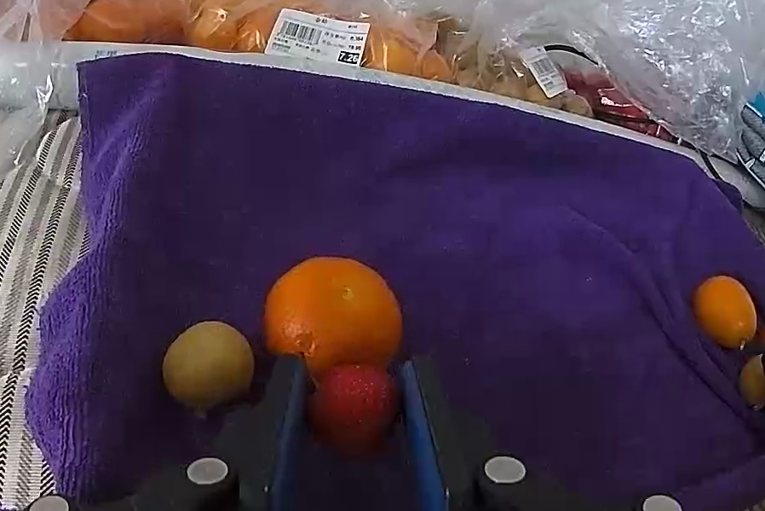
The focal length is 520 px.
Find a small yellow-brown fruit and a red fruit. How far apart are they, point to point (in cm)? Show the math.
Small yellow-brown fruit: pixel (207, 363), depth ≈ 12.9 cm
Red fruit: pixel (353, 402), depth ≈ 10.9 cm
Gap in the image plane ≈ 3.8 cm
Depth gap = 12.9 - 10.9 = 2.0 cm
Distance = √(gap in the image plane² + depth gap²) = √(3.8² + 2.0²) = 4.3 cm
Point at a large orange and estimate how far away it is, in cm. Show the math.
Pixel: (330, 310)
Edge pixels: (264, 315), (400, 315)
Apparent size = 400 - 264 = 136 px
Real size ≈ 3.9 cm
Depth = focal length · real size / apparent size = 520 · 3.9 / 136 = 14.9 cm
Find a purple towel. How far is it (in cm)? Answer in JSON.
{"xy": [543, 252], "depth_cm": 22.6}
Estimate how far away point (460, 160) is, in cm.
25.0
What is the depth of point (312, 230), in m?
0.198
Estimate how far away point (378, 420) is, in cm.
10.9
